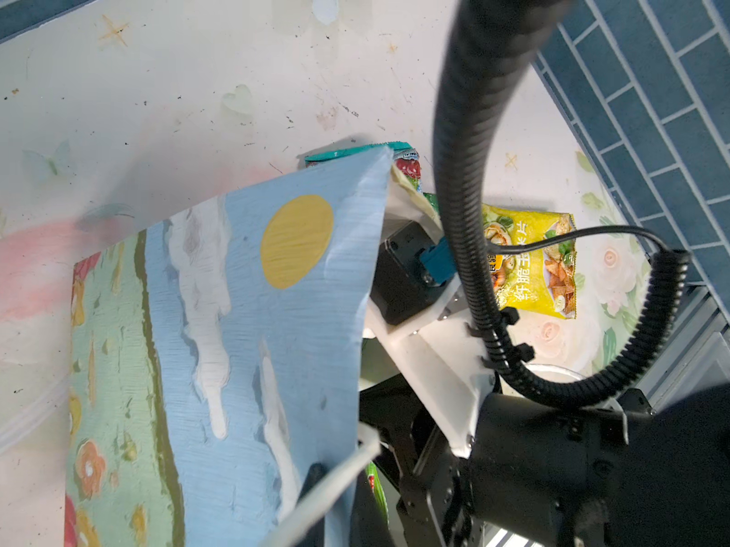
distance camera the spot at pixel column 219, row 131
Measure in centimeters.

32.9

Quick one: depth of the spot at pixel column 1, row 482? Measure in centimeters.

23.2

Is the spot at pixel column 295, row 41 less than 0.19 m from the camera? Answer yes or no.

no

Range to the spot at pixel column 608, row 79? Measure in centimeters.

49.5

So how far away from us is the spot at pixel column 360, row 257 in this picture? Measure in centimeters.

9.1

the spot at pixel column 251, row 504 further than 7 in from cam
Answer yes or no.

no

